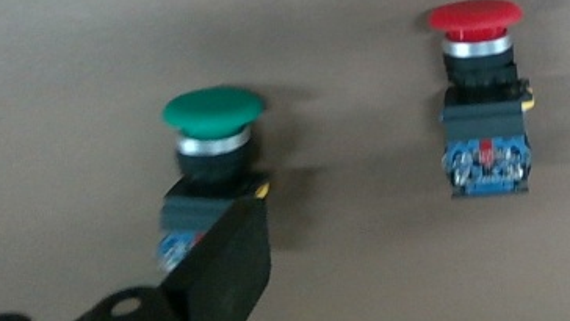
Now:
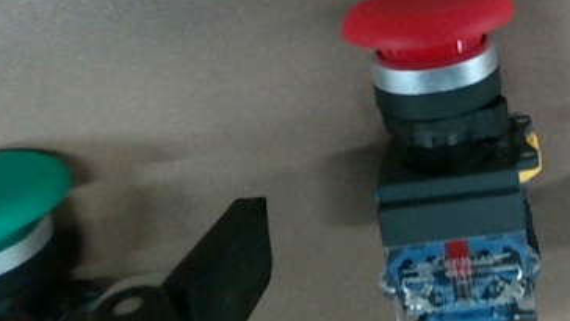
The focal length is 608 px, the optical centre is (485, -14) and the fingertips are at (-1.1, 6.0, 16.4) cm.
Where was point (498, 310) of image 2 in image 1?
[507, 183]
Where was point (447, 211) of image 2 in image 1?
[481, 123]
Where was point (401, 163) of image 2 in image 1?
[456, 95]
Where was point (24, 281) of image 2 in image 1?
[235, 160]
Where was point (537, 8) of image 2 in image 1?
[535, 17]
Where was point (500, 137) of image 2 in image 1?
[512, 83]
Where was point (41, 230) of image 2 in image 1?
[246, 132]
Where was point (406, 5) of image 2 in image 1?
[461, 9]
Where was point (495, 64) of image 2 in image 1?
[510, 44]
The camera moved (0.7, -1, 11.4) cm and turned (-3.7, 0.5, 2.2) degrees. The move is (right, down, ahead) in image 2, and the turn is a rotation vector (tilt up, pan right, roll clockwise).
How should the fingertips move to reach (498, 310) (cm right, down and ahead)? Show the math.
In image 1: (507, 183)
Lens distortion: small
Corrected for the turn = (507, 183) rotated by (3.7, -0.5, -2.2) degrees = (508, 140)
Disparity in y = 140 - 310 = -170 px
Pixels from centre = 140 - (-14) = 154 px
Depth = (focal length * move down - pixels from centre * move ahead) / disparity = (608 * (-1) - 154 * 11.4) / (-170) = (-608 - 1755.6) / (-170) = -2363.6 / (-170) = 13.9 cm
Right of the camera = (x - centre x) * depth / focal length = (498 - 485) * 13.9 / 608 = 0.3 cm
Down from the camera = (y - centre y) * depth / focal length = (310 - (-14)) * 13.9 / 608 = 7.4 cm
Offset = (right, down, depth) - fingertips = (0.3, 7.4, 13.9) - (-1.1, 6.0, 16.4) = (1.4, 1.4, -2.5) cm
If I closed now, would that point be between the fingertips? maybe
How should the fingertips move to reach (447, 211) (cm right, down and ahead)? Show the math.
In image 1: (481, 123)
Lens distortion: small
Corrected for the turn = (481, 123) rotated by (3.7, -0.5, -2.2) degrees = (480, 82)
Disparity in y = 82 - 211 = -129 px
Pixels from centre = 82 - (-14) = 96 px
Depth = (focal length * move down - pixels from centre * move ahead) / disparity = (608 * (-1) - 96 * 11.4) / (-129) = (-608 - 1094.4) / (-129) = -1702.4 / (-129) = 13.2 cm
Right of the camera = (x - centre x) * depth / focal length = (447 - 485) * 13.2 / 608 = -0.8 cm
Down from the camera = (y - centre y) * depth / focal length = (211 - (-14)) * 13.2 / 608 = 4.9 cm
Offset = (right, down, depth) - fingertips = (-0.8, 4.9, 13.2) - (-1.1, 6.0, 16.4) = (0.3, -1.1, -3.2) cm
If I closed now, would that point be between the fingertips? maybe
